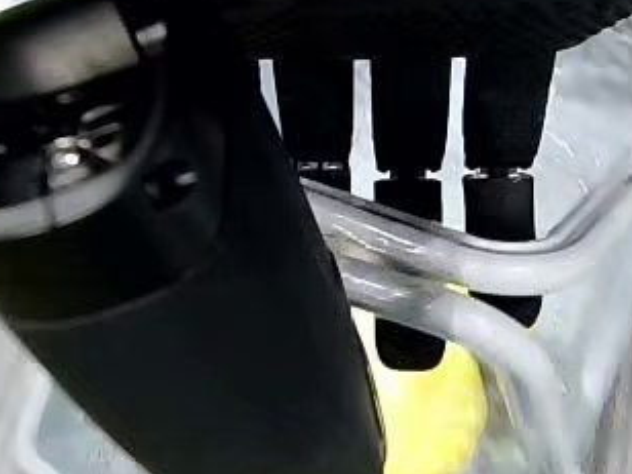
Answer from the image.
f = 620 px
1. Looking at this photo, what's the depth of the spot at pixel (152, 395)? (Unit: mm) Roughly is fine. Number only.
66
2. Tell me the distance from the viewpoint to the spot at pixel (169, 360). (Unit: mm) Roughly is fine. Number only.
62
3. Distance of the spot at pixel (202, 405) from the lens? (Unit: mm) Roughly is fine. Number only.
67
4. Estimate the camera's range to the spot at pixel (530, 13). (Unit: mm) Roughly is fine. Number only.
67
